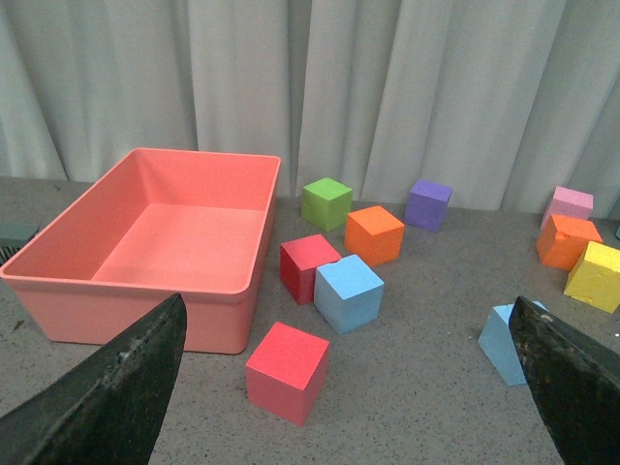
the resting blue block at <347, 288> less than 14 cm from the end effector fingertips No.
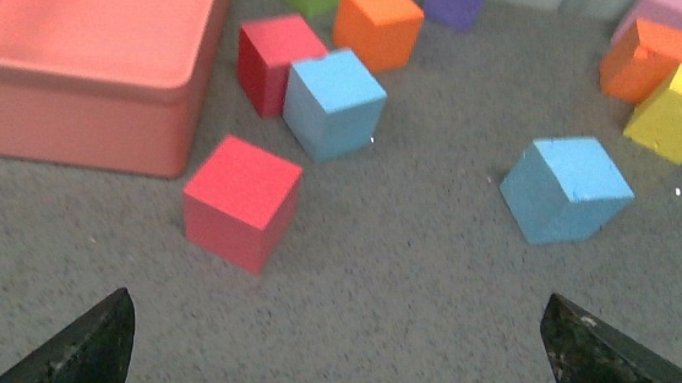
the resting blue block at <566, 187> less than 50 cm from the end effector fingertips Yes.
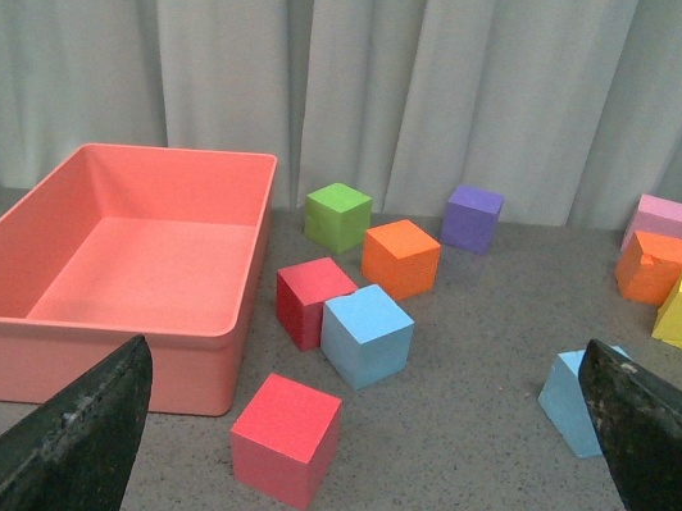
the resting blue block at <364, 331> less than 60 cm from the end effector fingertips Yes.
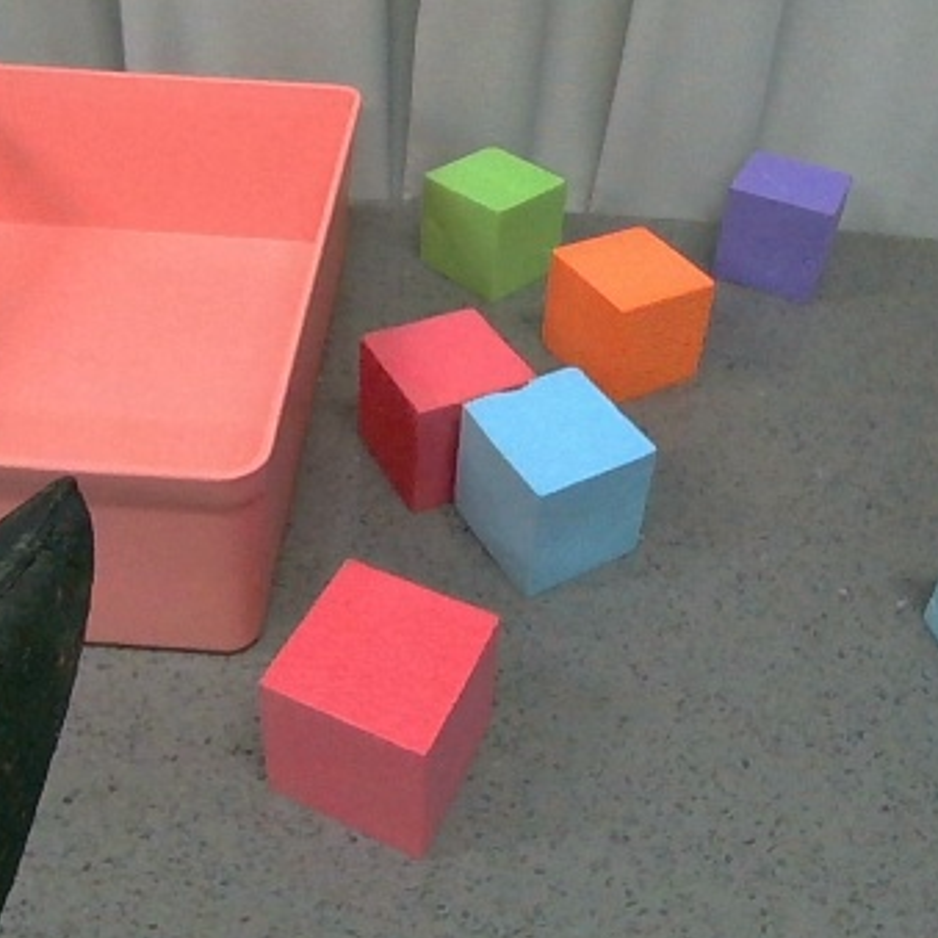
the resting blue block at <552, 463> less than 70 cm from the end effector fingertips Yes.
